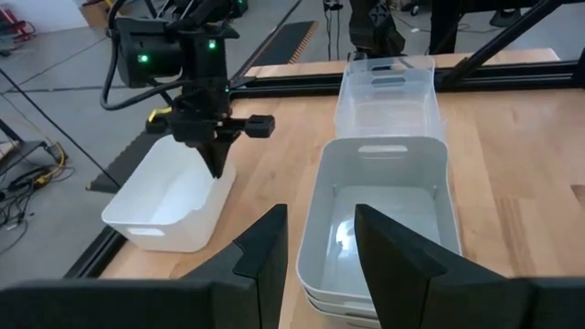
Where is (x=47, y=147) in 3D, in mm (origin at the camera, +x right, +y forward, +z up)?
(-2017, 2392, 161)

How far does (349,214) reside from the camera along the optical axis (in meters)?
0.39

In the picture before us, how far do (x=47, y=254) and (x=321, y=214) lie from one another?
1914 mm

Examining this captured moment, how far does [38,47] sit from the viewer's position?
4.92 m

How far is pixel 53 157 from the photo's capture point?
2.30m

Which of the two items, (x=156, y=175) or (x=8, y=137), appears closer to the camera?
(x=156, y=175)

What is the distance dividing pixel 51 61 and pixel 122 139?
3096 millimetres

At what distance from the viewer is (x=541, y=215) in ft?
1.23

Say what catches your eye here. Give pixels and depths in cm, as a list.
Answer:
- white basket [169, 197]: 52.5 cm

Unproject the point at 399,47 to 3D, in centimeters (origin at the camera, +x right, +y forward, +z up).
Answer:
(20.3, 56.8, 23.0)

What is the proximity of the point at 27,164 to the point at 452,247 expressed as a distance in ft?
10.12

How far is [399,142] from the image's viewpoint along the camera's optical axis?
13.79 inches

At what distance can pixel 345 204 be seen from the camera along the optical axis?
395 millimetres

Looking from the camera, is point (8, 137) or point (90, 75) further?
point (90, 75)

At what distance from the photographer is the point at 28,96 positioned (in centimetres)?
346.3

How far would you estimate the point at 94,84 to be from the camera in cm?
336.9

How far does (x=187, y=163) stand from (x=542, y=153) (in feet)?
1.91

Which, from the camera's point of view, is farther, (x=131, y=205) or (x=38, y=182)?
(x=38, y=182)
